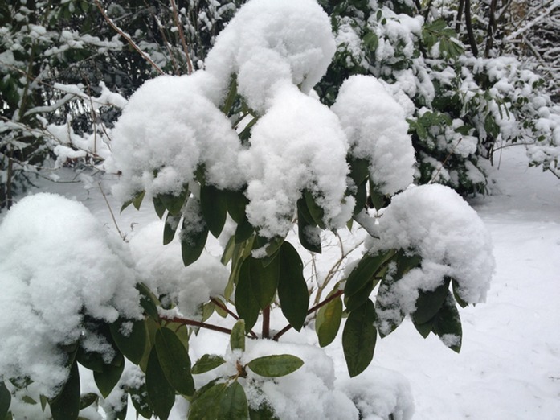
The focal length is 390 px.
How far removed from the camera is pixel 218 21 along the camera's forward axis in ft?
13.2

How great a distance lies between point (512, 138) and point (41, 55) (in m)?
4.21

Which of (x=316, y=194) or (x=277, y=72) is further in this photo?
(x=277, y=72)

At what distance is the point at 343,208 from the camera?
46cm

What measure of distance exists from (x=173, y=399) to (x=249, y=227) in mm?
288

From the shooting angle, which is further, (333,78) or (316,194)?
(333,78)

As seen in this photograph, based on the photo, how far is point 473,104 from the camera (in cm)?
309

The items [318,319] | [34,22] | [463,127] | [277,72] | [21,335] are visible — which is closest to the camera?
[21,335]

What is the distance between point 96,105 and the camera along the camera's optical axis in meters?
4.41

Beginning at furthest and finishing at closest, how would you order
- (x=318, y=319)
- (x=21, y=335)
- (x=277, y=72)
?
(x=318, y=319) → (x=277, y=72) → (x=21, y=335)

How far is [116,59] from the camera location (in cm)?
467

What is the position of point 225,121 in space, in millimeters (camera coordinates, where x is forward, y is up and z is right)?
(526, 120, -74)

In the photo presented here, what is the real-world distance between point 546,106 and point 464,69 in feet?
2.45

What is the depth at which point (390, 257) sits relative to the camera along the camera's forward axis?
23.7 inches

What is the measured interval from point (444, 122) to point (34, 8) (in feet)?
13.1

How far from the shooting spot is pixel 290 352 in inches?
25.3

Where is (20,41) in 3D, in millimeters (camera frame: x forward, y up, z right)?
(3129, 1361, -2098)

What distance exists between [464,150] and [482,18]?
2.74 metres

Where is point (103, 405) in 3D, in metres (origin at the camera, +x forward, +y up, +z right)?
(0.79, -0.40, -0.36)

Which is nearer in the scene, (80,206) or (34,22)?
(80,206)

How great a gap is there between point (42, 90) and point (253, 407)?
474 cm

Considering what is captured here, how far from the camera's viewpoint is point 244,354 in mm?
603

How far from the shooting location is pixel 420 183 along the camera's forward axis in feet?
10.8
